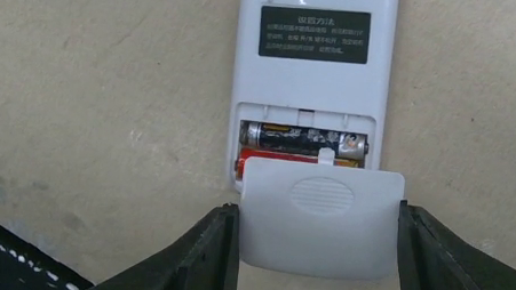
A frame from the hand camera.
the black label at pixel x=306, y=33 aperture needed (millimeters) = 17
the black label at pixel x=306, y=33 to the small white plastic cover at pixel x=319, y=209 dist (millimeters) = 59
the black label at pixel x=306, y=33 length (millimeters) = 37
